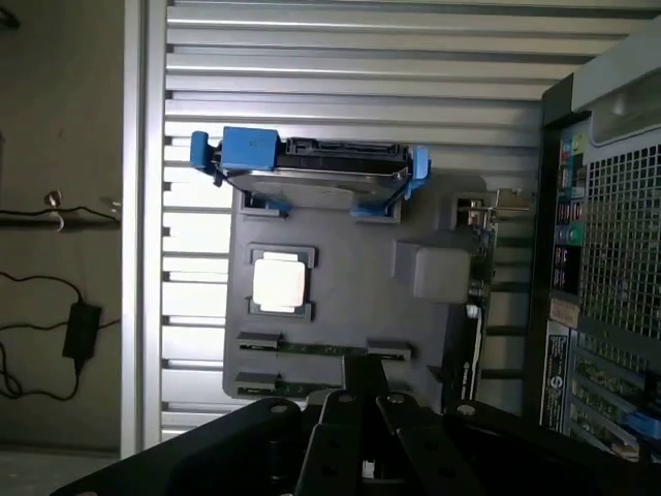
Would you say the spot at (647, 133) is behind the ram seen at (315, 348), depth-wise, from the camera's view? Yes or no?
No.
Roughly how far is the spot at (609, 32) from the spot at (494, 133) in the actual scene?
Roughly 13.1 cm.
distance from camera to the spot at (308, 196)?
Roughly 27.8 cm.
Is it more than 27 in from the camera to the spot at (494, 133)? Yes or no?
No.
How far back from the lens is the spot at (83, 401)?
Roughly 124.9 cm.
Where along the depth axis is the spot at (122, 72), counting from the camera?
Roughly 122.4 cm.
